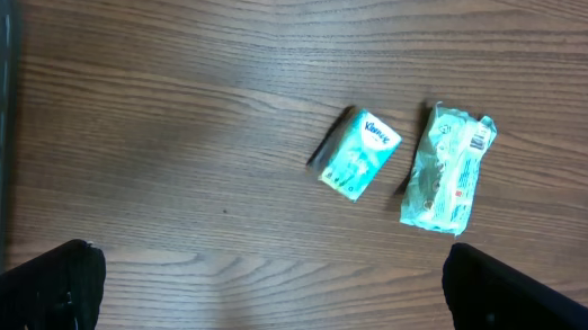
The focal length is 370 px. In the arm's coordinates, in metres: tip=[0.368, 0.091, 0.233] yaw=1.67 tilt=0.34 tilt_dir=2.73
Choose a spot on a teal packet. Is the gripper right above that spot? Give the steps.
Teal packet: pixel (457, 137)
Where the gripper would land: (224, 121)
Gap right in the image ≈ 0.217 m
Gap up in the image ≈ -0.015 m
Image right, in the arm's axes = (cos(yaw), sin(yaw)) = (cos(1.67), sin(1.67)) = (-0.099, 0.995)
Image up, in the arm's axes = (-sin(yaw), cos(yaw)) = (-0.995, -0.099)
Move = gap right * image right + gap up * image up = 0.217 * (-0.099, 0.995) + (-0.015) * (-0.995, -0.099) = (-0.007, 0.217) m
Goal = tip + move = (0.368, 0.091) + (-0.007, 0.217) = (0.361, 0.308) m
Distance to move = sqrt((-0.007)^2 + 0.217^2) = 0.217 m
Lined up (within 0.02 m)? 0.217 >= 0.02, so no
